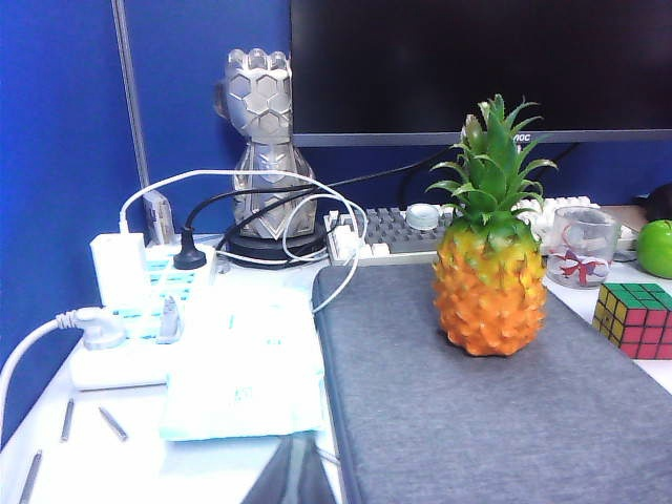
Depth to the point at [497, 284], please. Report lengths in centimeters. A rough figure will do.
40 cm
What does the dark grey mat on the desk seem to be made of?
It seems to be made of fabric.
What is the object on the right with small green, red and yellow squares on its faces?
It is a Rubik's cube-style puzzle.
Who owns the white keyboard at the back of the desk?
I can't tell from the photo who owns the keyboard.
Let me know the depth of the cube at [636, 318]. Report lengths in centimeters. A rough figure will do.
45 cm
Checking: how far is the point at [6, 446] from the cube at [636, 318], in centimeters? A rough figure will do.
55 cm
